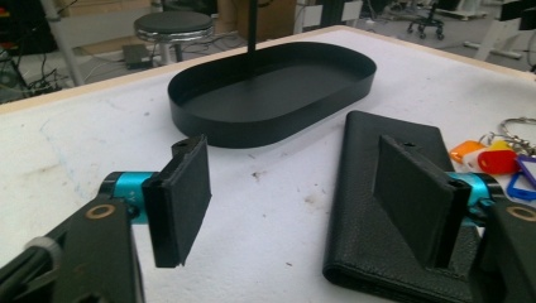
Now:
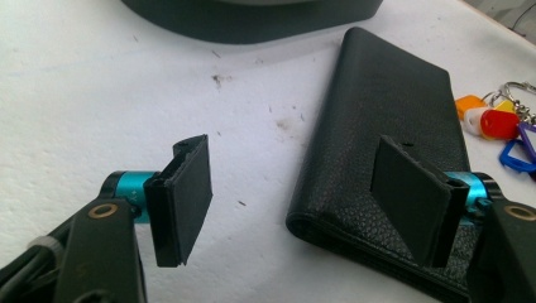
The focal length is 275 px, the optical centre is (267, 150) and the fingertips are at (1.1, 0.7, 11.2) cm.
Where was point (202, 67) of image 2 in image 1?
[244, 168]
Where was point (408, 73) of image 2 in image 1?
[404, 137]
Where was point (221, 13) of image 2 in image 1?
[251, 128]
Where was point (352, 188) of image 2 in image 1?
[367, 239]
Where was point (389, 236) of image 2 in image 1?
[403, 273]
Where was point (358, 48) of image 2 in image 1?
[358, 127]
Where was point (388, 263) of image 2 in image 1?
[406, 293]
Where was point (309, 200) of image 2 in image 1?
[336, 252]
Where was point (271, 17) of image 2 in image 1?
[286, 121]
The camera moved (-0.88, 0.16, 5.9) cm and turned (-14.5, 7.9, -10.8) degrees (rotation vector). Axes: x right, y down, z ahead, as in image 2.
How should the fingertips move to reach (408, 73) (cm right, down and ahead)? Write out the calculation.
In image 1: (404, 137)
Lens distortion: small
Corrected for the turn = (404, 137) rotated by (14.5, -7.9, 10.8) degrees = (369, 90)
Parallax in x = 369 - 408 = -39 px
Pixels from centre = 369 - 267 = 102 px
Depth = (focal length * move right - pixels from centre * move ahead) / parallax = (275 * (-0.88) - 102 * 5.9) / (-39) = (-242 - 601.8) / (-39) = -843.8 / (-39) = 21.6 cm
Right of the camera ~ 11.3 cm
Down from the camera ~ -6.1 cm
Offset = (right, down, depth) - fingertips = (11.3, -6.1, 21.6) - (1.1, 0.7, 11.2) = (10.2, -6.8, 10.4) cm
Would the fingertips close on that exact spot? no
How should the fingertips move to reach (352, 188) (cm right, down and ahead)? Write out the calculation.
In image 1: (367, 239)
Lens distortion: small
Corrected for the turn = (367, 239) rotated by (14.5, -7.9, 10.8) degrees = (312, 177)
Parallax in x = 312 - 352 = -40 px
Pixels from centre = 312 - 267 = 45 px
Depth = (focal length * move right - pixels from centre * move ahead) / parallax = (275 * (-0.88) - 45 * 5.9) / (-40) = (-242 - 265.5) / (-40) = -507.5 / (-40) = 12.7 cm
Right of the camera = (x - centre x) * depth / focal length = (352 - 267) * 12.7 / 275 = 3.9 cm
Down from the camera = (y - centre y) * depth / focal length = (188 - 150) * 12.7 / 275 = 1.8 cm
Offset = (right, down, depth) - fingertips = (3.9, 1.8, 12.7) - (1.1, 0.7, 11.2) = (2.8, 1.1, 1.5) cm
Would the fingertips close on that exact spot? maybe
